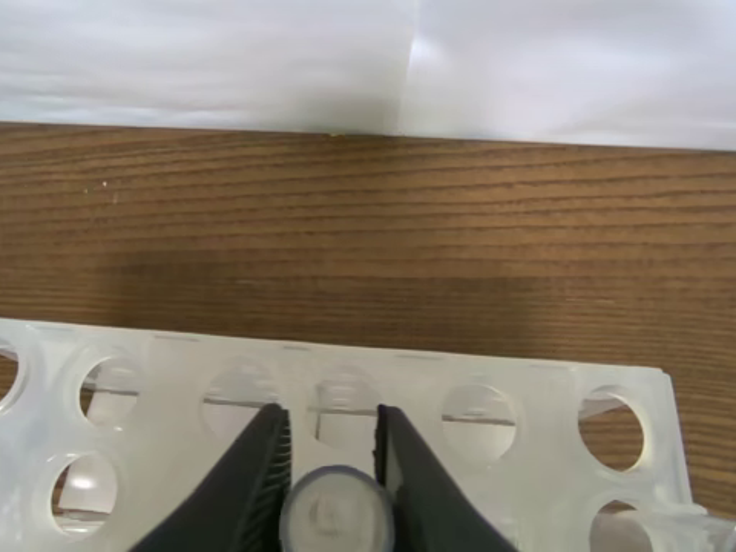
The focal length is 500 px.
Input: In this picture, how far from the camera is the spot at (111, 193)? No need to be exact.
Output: 25 centimeters.
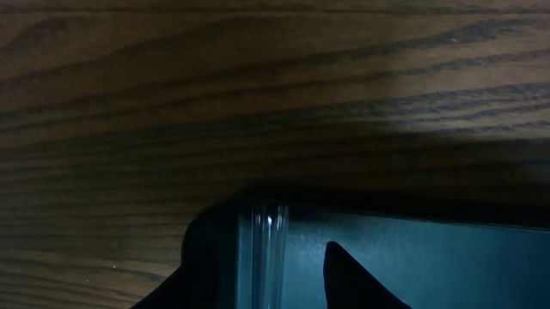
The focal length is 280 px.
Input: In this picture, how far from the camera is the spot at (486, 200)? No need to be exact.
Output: 12 centimeters.
